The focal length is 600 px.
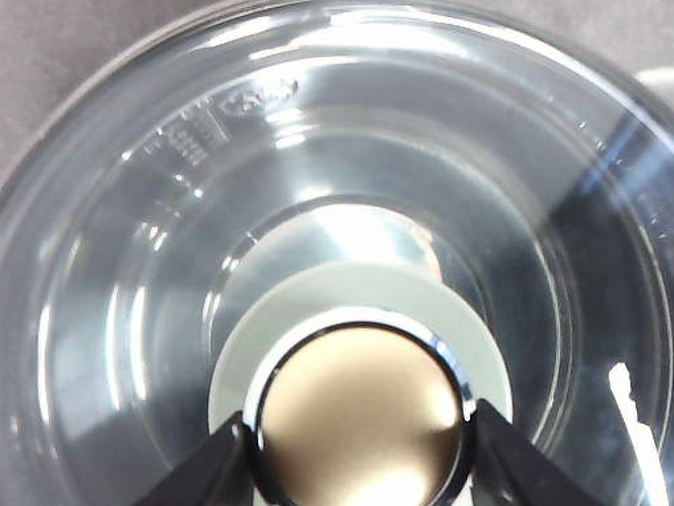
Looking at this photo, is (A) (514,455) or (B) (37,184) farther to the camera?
(B) (37,184)

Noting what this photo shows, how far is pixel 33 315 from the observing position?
0.195 m

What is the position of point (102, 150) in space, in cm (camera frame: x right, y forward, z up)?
(-7.2, 19.1, 3.1)

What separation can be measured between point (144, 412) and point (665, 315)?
20.4 centimetres

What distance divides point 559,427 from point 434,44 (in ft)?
0.567

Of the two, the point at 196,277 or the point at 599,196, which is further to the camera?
the point at 196,277

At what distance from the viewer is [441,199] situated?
27.5 cm

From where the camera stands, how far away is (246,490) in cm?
10.4

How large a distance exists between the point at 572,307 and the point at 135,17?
0.261 m

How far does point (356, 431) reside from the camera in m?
0.113

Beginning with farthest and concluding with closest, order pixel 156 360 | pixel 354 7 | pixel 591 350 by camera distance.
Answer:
pixel 156 360
pixel 591 350
pixel 354 7

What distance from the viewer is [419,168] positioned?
0.877 feet

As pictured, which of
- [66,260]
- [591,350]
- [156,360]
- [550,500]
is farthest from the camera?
[156,360]

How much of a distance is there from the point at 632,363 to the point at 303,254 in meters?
0.147

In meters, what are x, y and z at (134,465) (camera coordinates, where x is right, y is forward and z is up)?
(-0.079, 0.237, -0.083)

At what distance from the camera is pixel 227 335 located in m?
0.274

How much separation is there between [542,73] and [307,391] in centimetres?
12.5

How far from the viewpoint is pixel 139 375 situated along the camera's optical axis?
0.841 ft

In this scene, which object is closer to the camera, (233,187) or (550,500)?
(550,500)

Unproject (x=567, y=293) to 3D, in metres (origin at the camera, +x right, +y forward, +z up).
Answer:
(0.099, 0.253, -0.017)

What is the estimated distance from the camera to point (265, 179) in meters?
0.260

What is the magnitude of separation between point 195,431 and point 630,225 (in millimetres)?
195

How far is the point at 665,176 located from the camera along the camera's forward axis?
0.599ft
